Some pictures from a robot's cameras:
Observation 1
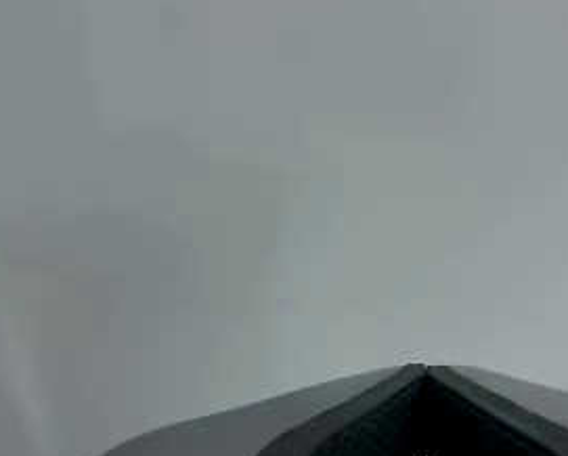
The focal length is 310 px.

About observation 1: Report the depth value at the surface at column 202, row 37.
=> 33.2 cm
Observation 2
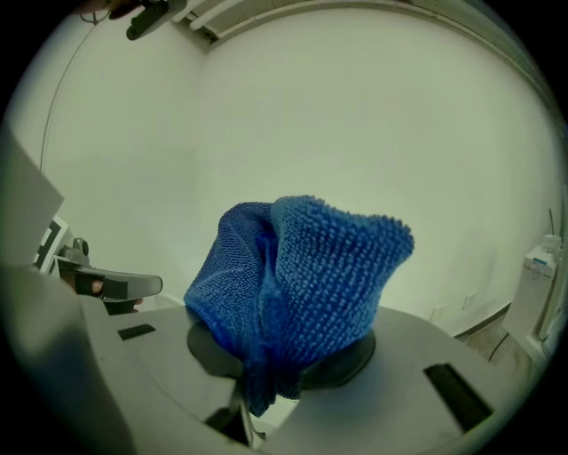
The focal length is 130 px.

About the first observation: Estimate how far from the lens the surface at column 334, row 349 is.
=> 41.8 cm
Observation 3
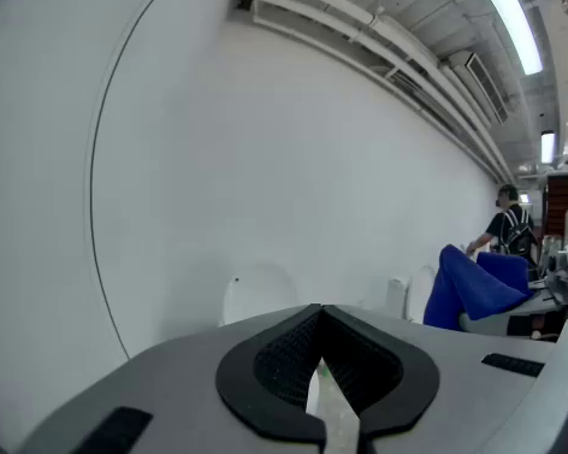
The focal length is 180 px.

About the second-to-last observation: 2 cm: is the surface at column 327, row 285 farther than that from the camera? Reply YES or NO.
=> YES
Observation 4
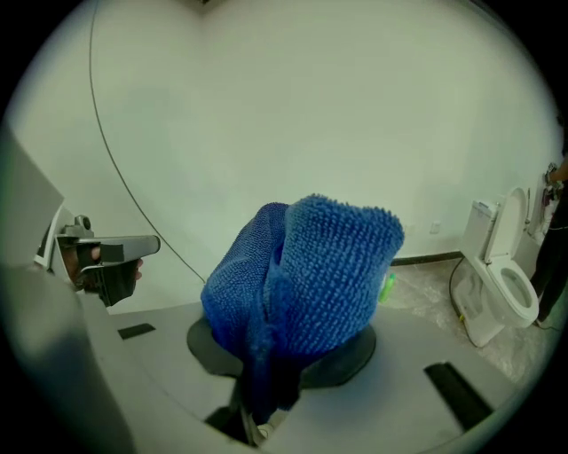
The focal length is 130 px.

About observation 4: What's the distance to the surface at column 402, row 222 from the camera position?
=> 77.2 cm
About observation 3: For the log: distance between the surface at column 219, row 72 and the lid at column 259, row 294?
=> 146.5 cm
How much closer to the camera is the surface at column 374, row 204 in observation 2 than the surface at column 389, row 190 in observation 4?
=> 29.2 cm
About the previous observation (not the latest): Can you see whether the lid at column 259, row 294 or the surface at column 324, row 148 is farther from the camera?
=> The surface at column 324, row 148
